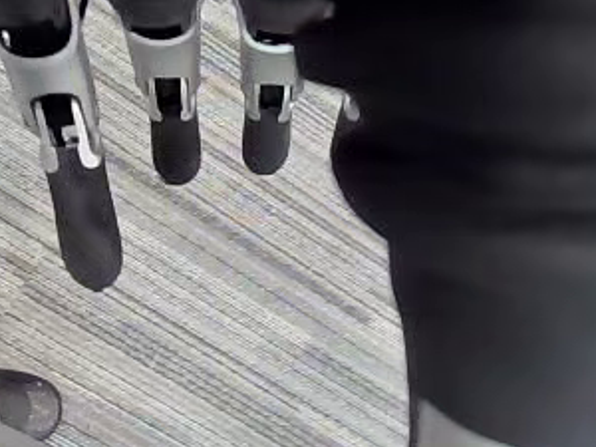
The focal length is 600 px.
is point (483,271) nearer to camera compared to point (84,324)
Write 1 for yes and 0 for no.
1
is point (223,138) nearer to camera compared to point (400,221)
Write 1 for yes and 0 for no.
0
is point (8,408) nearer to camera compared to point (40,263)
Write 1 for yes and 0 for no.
1
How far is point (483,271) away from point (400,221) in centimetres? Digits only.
1.0
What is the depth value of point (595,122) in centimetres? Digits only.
5.6
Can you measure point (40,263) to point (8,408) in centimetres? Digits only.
14.1
